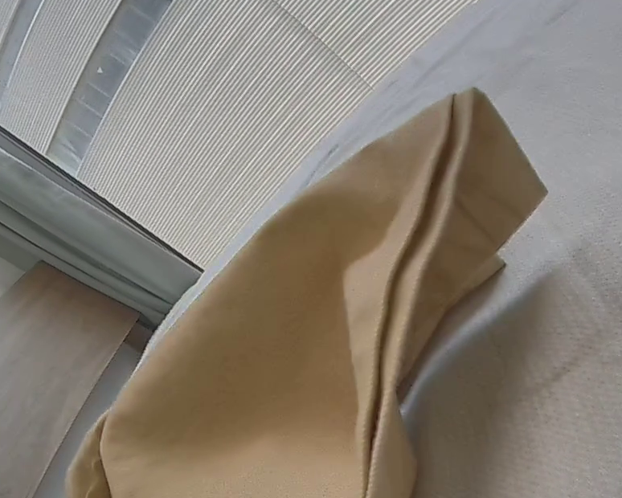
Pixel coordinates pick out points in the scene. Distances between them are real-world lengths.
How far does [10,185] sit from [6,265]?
30.5cm

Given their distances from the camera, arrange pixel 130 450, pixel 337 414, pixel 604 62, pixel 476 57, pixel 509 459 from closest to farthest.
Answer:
1. pixel 509 459
2. pixel 337 414
3. pixel 130 450
4. pixel 604 62
5. pixel 476 57

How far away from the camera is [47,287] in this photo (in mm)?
1226

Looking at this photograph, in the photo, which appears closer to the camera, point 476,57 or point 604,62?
point 604,62

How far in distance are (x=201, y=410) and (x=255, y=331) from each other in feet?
0.111

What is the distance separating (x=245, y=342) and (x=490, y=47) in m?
0.395

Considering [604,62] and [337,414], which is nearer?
[337,414]

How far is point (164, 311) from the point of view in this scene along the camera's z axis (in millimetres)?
1338

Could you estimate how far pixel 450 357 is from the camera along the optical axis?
12.8 centimetres

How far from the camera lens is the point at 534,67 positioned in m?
0.258

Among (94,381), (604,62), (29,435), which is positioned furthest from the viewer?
(94,381)

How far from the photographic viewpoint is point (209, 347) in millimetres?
125

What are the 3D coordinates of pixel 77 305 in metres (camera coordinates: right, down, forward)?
(-0.748, 0.142, 1.249)

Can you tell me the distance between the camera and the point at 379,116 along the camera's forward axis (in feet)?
1.958

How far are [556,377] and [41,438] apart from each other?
1.159 m

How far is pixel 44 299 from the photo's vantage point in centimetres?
119.3

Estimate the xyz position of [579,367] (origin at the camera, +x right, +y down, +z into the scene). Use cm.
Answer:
(6.5, 2.5, 8.6)

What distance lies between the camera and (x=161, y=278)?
1.286 meters

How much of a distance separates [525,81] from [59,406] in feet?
3.914

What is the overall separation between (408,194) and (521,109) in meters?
0.162

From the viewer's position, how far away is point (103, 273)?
1270 mm

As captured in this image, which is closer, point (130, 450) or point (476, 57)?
point (130, 450)

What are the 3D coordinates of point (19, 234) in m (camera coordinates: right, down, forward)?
(-0.910, -0.100, 1.203)
